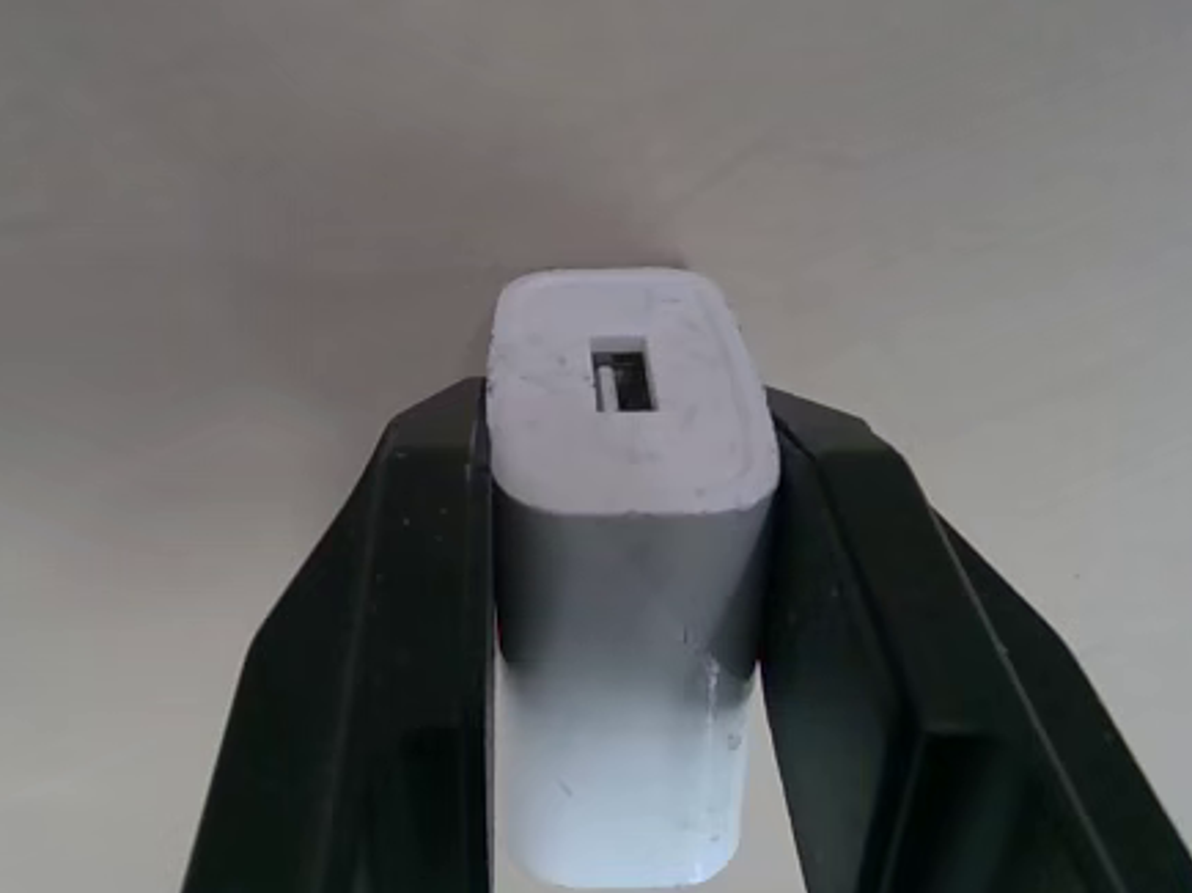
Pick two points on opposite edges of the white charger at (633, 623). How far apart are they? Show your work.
Real size ≈ 5.8 cm
Edges: (633, 270), (633, 888)
Apparent size = 888 - 270 = 618 px
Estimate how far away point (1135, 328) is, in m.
0.111
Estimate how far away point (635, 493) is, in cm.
7.8
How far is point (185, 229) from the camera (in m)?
0.101
